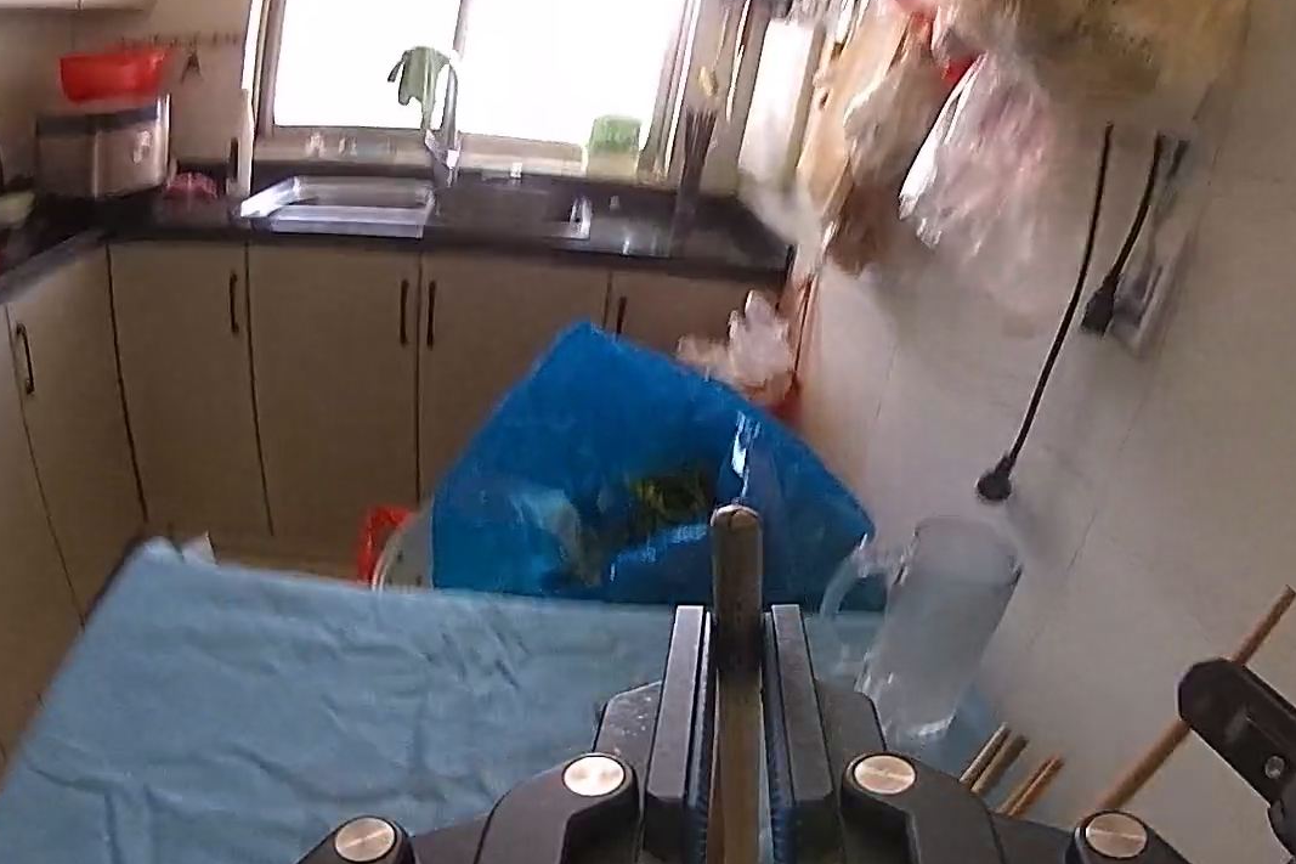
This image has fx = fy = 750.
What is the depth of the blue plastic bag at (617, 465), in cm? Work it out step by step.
Actual span ≈ 40.4 cm
Edges: (463, 452), (840, 484)
Apparent span = √((840 - 463)² + (484 - 452)²) = 378 px
Depth = focal length × actual span / apparent span = 750 × 40.4 / 378 = 80.2 cm
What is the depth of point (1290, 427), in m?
0.408
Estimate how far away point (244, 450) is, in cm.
135.6
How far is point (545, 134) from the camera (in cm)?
181.7
